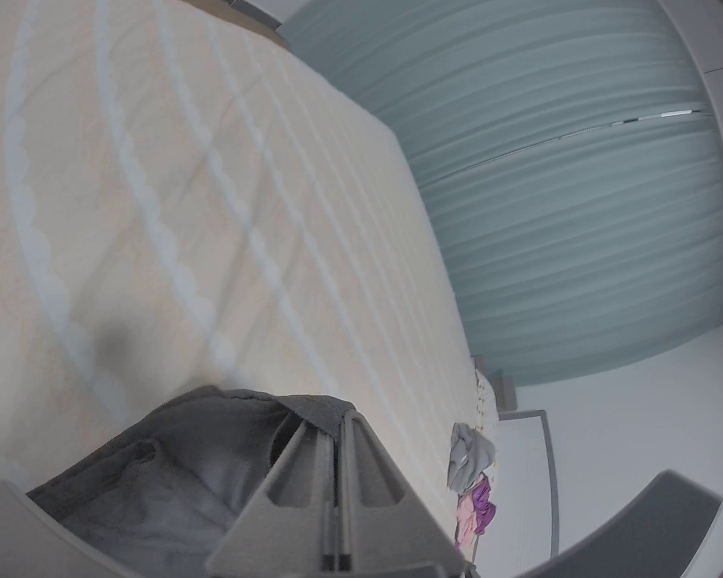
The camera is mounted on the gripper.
**Which is nearer to us in this shot, point [344, 134] or point [138, 365]?
A) point [138, 365]
B) point [344, 134]**
A) point [138, 365]

**Can you tell me whether point [403, 326] or point [408, 448] is closer to the camera?
A) point [403, 326]
B) point [408, 448]**
B) point [408, 448]

**Measure how far point [344, 134] and point [408, 448] are from each other.
A) 157.9 centimetres
B) 63.4 centimetres
C) 100.1 centimetres
D) 40.2 centimetres**
B) 63.4 centimetres

**How far is point [493, 241] from me, looking through this camera?
A) 63.6 centimetres
B) 140.4 centimetres
C) 208.5 centimetres
D) 94.5 centimetres**
B) 140.4 centimetres

**What depth would a depth sensor at the camera report for point [281, 249]?
A) 22.4 centimetres
B) 60.2 centimetres
C) 36.7 centimetres
D) 13.7 centimetres**
A) 22.4 centimetres

**How far off is point [304, 142] from whoever took this picture?
A) 10.7 centimetres
B) 18.3 centimetres
C) 31.4 centimetres**
C) 31.4 centimetres

**Estimate the distance that separates point [493, 241] and point [281, 249].
A) 36.9 centimetres
B) 74.7 centimetres
C) 150.9 centimetres
D) 18.3 centimetres**
C) 150.9 centimetres

